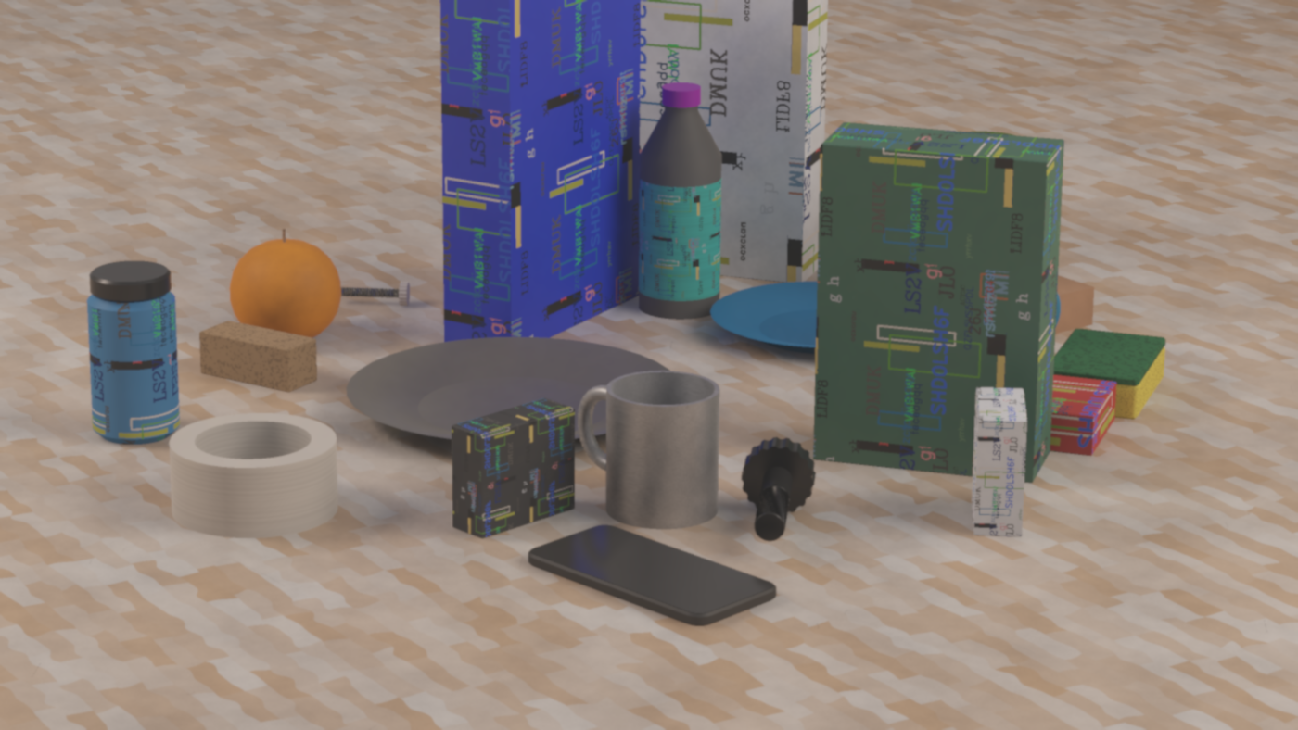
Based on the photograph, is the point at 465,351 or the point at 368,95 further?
the point at 368,95

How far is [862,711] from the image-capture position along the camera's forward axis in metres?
1.927

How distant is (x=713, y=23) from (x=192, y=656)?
88.2 centimetres

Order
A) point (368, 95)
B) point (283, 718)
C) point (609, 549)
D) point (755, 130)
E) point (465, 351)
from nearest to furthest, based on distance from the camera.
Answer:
point (283, 718) → point (609, 549) → point (465, 351) → point (755, 130) → point (368, 95)

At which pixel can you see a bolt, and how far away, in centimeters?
(381,293), 266.4 centimeters

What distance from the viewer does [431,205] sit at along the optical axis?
2.951 meters

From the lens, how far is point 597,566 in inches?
83.31

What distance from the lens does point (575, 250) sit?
260.0cm

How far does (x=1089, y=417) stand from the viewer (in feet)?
7.659

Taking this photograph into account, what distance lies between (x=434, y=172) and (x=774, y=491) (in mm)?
955

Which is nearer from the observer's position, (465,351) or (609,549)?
(609,549)

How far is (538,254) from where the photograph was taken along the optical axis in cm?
255.4

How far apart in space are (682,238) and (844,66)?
0.896 m

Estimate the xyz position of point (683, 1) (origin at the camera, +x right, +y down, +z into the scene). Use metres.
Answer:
(0.028, -0.288, 2.694)

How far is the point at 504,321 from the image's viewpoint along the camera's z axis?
2540 mm

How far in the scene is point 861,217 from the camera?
2.269 metres

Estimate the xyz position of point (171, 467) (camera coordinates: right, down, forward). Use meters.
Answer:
(-0.310, 0.066, 2.207)

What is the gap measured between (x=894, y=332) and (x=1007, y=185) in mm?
130
